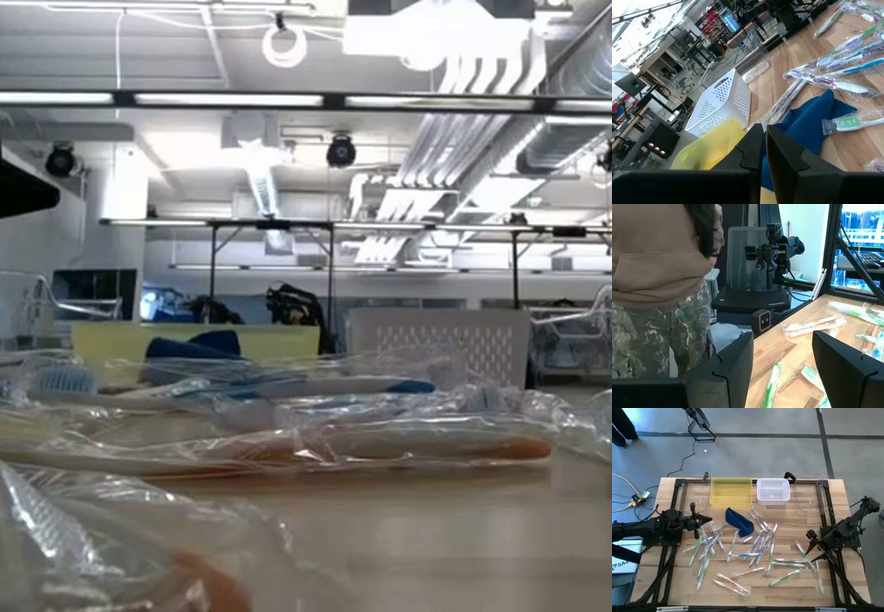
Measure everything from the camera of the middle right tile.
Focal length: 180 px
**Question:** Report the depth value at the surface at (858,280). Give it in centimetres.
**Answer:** roughly 91.5 centimetres

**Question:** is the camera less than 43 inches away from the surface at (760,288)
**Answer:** no

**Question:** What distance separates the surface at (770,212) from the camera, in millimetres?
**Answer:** roughly 2897 millimetres

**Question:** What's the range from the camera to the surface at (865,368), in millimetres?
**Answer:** roughly 58 millimetres

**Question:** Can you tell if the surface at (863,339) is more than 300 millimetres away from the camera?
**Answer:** yes

